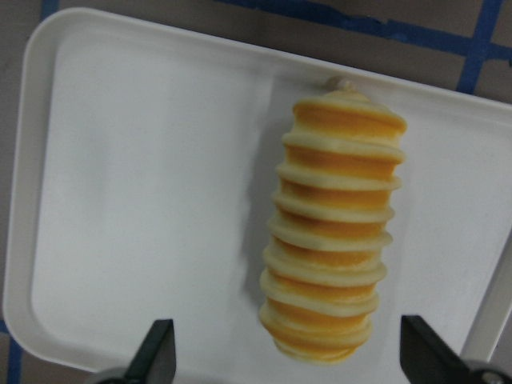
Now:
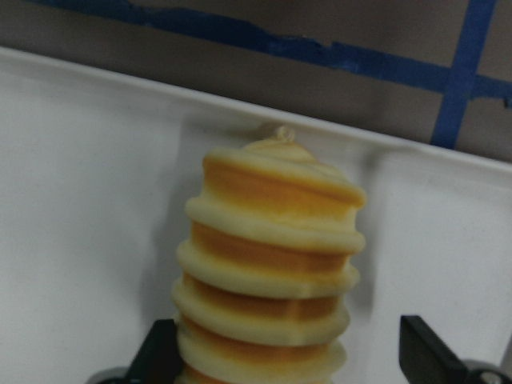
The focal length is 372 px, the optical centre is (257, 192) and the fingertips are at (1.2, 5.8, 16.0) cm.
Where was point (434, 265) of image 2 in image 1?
[454, 180]
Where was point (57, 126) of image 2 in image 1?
[190, 83]
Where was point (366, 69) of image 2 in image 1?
[411, 39]
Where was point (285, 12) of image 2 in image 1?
out of view
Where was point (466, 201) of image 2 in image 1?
[479, 132]
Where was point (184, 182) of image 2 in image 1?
[272, 125]
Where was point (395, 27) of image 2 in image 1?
[434, 9]
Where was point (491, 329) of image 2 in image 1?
[494, 229]
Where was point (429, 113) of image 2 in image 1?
[455, 69]
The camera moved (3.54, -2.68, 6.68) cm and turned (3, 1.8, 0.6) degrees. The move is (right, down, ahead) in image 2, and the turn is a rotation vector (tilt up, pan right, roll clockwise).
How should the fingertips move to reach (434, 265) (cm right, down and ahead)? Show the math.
In image 1: (454, 180)
Lens distortion: small
Without the rotation = (454, 180) rotated by (-3, -1.8, -0.6) degrees = (439, 198)
Shift in y = 198 − 265 = -67 px
Pixels from centre = 198 − 192 = 6 px
Depth = (focal length × move down − pixels from centre × move ahead) / shift = (372 × (-2.68) − 6 × 6.68) / (-67) = (-996.96 − 40.08) / (-67) = -1037.04 / (-67) = 15.5 cm
Right of the camera = (x − centre x) × depth / focal length = (434 − 257) × 15.5 / 372 = 7.4 cm
Down from the camera = (y − centre y) × depth / focal length = (265 − 192) × 15.5 / 372 = 3.0 cm
From the fingertips = (right, down, depth) − fingertips = (7.4, 3.0, 15.5) − (1.2, 5.8, 16.0) = (6.2, -2.8, -0.5) cm
Between the fingers? no
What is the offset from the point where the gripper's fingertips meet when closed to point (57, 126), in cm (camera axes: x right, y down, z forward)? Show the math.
In image 1: (190, 83)
Lens distortion: small
Without the rotation = (190, 83) rotated by (-3, -1.8, -0.6) degrees = (178, 104)
Shift in x = 178 − 57 = 121 px
Pixels from centre = 178 − 257 = -79 px
Depth = (focal length × move right − pixels from centre × move ahead) / shift = (372 × 3.54 − (-79) × 6.68) / 121 = (1316.88 − (-527.72)) / 121 = 1844.6 / 121 = 15.2 cm
Right of the camera = (x − centre x) × depth / focal length = (57 − 257) × 15.2 / 372 = -8.2 cm
Down from the camera = (y − centre y) × depth / focal length = (126 − 192) × 15.2 / 372 = -2.7 cm
From the fingertips = (right, down, depth) − fingertips = (-8.2, -2.7, 15.2) − (1.2, 5.8, 16.0) = (-9.4, -8.5, -0.8) cm
Between the fingers? no
